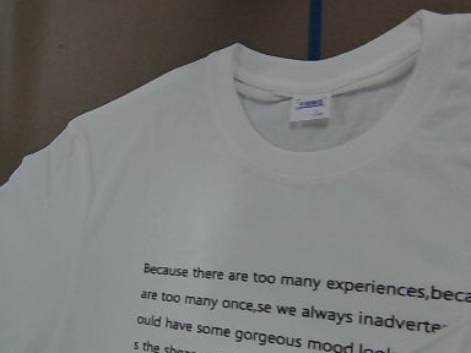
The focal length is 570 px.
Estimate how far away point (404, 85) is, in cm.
41.0
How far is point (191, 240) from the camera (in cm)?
48.5
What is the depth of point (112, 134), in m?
0.55
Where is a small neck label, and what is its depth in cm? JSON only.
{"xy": [310, 107], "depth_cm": 44.3}
